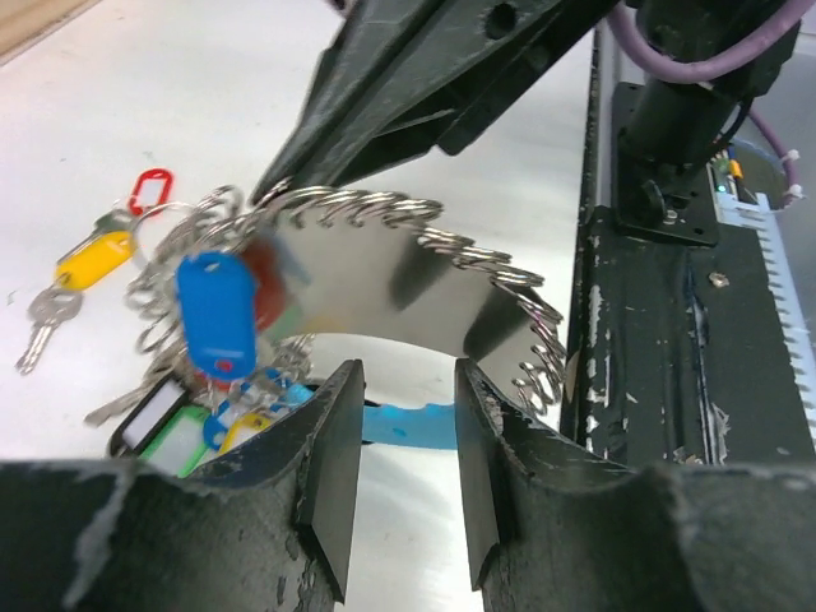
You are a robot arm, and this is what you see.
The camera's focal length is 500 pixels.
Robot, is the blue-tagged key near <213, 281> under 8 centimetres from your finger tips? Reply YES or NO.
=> YES
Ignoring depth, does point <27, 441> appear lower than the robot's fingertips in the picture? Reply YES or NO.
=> YES
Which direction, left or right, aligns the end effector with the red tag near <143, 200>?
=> left
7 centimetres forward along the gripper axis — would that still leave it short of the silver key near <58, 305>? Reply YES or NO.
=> YES
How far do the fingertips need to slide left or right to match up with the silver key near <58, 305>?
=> 19.5 centimetres left
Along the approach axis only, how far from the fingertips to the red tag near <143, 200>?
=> 18.4 centimetres
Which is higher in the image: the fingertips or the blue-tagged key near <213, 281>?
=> the blue-tagged key near <213, 281>
